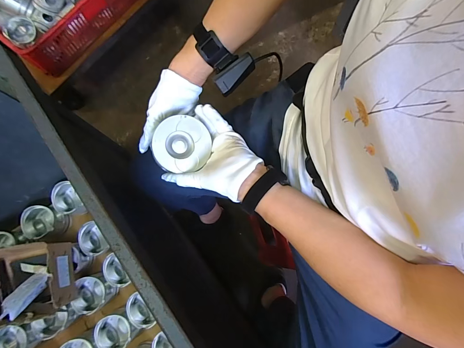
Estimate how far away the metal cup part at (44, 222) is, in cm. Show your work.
Edge pixels: (20, 222), (69, 222)
Actual size ≈ 14.4 cm
Apparent size = 69 - 20 = 49 px
Focal length ≈ 260 px
Depth = focal length × actual size / apparent size = 260 × 14.4 / 49 = 76.4 cm
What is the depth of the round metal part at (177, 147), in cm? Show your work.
Edge pixels: (150, 144), (212, 144)
Actual size ≈ 10.0 cm
Apparent size = 212 - 150 = 62 px
Depth = focal length × actual size / apparent size = 260 × 10.0 / 62 = 41.9 cm
